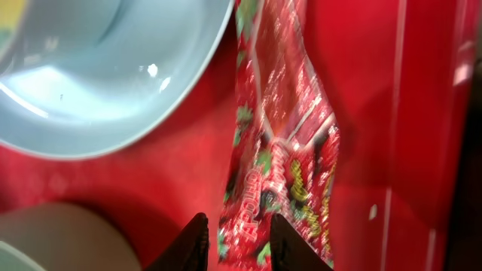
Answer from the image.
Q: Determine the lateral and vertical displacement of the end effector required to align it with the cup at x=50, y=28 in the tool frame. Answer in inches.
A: 2.4 in to the left; 2.7 in up
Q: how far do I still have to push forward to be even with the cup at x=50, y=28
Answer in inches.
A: 0.6 in
